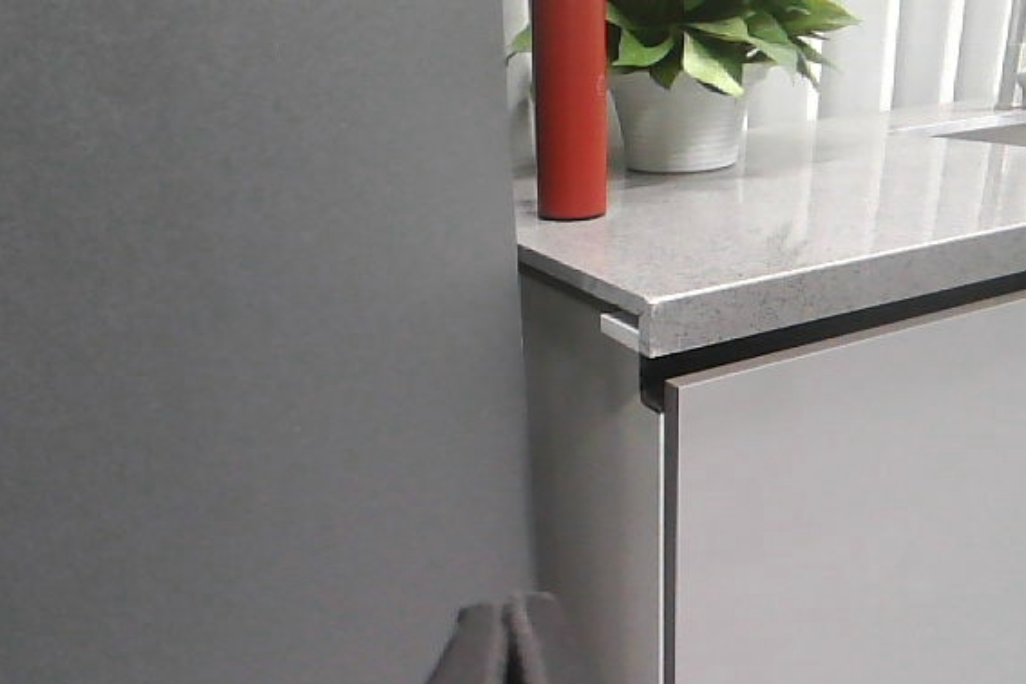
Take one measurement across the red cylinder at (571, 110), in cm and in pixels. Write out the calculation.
Real size ≈ 6.8 cm
Endpoints: (536, 110), (607, 110)
Apparent size = 607 - 536 = 71 px
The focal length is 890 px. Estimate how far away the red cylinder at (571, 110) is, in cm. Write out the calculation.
Distance = focal length · real size / apparent size = 890 · 6.8 / 71 = 85.2 cm
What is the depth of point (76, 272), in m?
0.480
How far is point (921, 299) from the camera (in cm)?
81.7
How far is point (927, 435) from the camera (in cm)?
88.0
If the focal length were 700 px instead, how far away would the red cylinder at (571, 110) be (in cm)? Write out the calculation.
Distance = focal length · real size / apparent size = 700 · 6.8 / 71 = 67.0 cm
